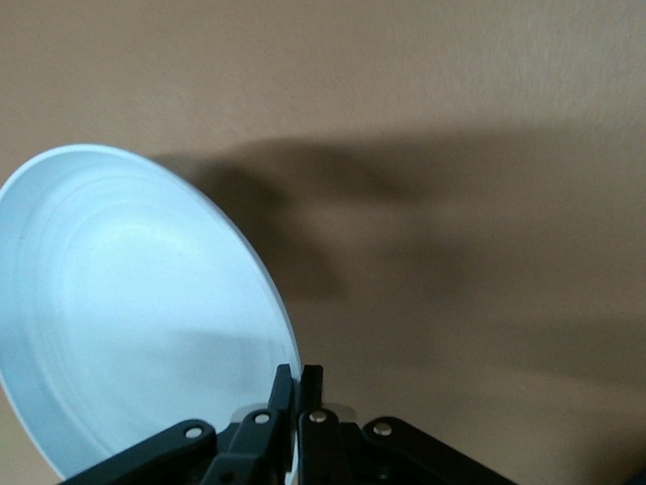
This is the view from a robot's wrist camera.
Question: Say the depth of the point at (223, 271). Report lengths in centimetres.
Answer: 18.4

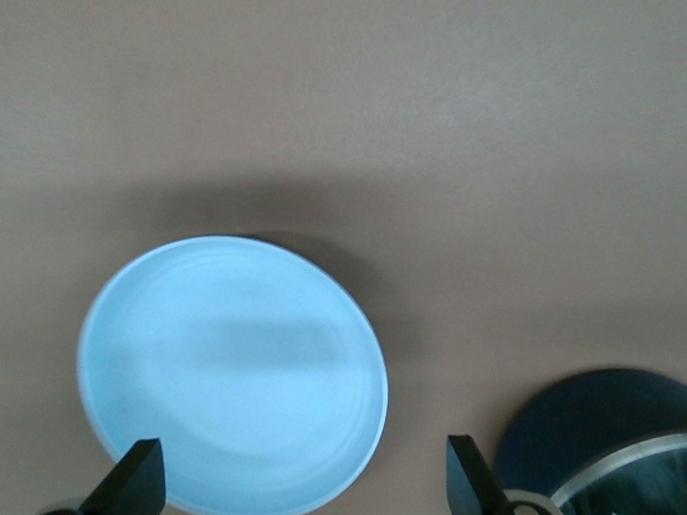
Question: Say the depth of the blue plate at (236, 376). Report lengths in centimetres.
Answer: 32.6

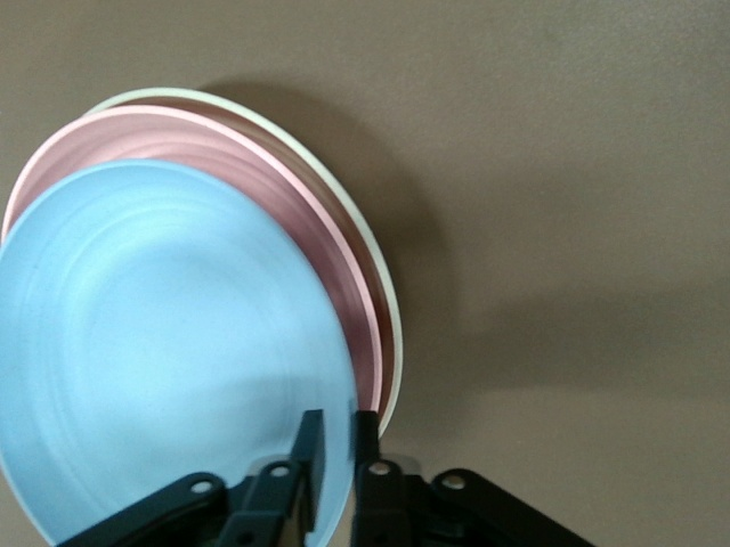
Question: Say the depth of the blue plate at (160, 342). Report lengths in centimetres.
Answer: 19.3

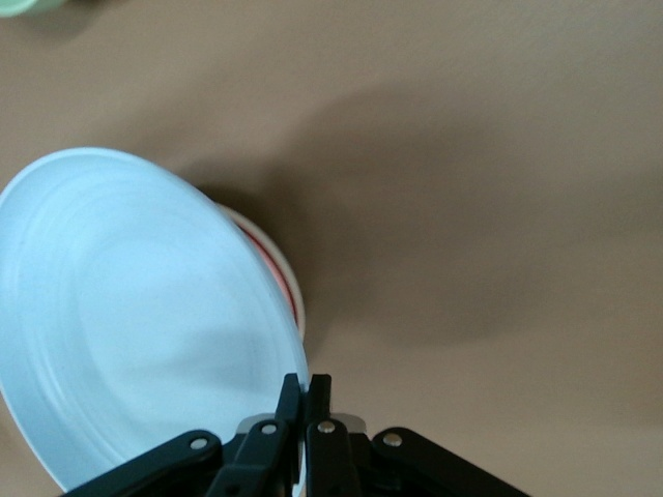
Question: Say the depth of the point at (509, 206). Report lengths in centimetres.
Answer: 28.4

